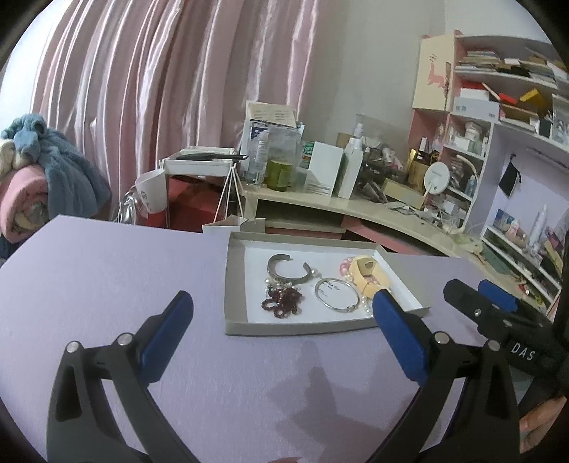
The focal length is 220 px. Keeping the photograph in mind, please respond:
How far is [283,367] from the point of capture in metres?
0.190

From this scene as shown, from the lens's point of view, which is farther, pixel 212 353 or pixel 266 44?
pixel 266 44

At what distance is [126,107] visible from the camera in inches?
25.85

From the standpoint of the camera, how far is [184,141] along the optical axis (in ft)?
2.856

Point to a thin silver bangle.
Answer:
(337, 295)

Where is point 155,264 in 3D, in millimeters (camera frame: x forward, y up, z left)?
(283, -46, 190)

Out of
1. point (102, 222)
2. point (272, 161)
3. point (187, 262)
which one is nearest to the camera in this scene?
point (187, 262)

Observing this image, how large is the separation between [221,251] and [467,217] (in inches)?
38.79

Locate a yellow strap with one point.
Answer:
[368, 276]

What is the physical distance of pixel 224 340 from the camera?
20.6cm

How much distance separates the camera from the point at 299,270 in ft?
1.127

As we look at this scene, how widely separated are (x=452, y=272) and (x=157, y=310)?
2.034 ft

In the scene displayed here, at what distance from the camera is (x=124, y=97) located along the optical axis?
0.628m

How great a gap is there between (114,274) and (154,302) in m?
0.088

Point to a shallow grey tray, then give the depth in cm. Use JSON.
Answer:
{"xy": [235, 285], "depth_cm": 28.3}

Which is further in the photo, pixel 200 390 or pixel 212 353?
pixel 212 353

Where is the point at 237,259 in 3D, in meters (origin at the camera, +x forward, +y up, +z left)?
(0.334, -0.042, 0.072)

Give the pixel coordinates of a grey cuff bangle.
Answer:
[288,271]

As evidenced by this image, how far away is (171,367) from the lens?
0.160 metres

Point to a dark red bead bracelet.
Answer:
(283, 303)

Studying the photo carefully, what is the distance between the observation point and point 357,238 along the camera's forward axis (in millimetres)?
831

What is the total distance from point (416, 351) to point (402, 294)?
12.34 inches
